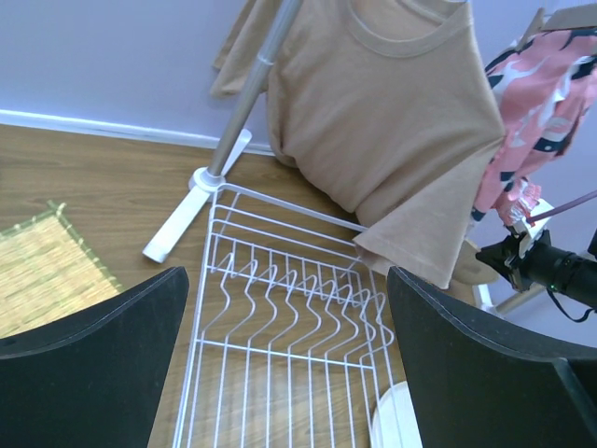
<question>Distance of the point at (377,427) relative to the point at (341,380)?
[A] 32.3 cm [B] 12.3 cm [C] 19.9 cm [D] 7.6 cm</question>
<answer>D</answer>
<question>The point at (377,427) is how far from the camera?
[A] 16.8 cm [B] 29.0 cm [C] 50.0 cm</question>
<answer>C</answer>
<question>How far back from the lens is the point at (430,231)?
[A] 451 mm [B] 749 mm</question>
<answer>A</answer>
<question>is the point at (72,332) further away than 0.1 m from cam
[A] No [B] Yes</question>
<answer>A</answer>
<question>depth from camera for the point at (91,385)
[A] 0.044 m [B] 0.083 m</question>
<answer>B</answer>
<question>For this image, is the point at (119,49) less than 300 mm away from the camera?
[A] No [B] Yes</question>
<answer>A</answer>
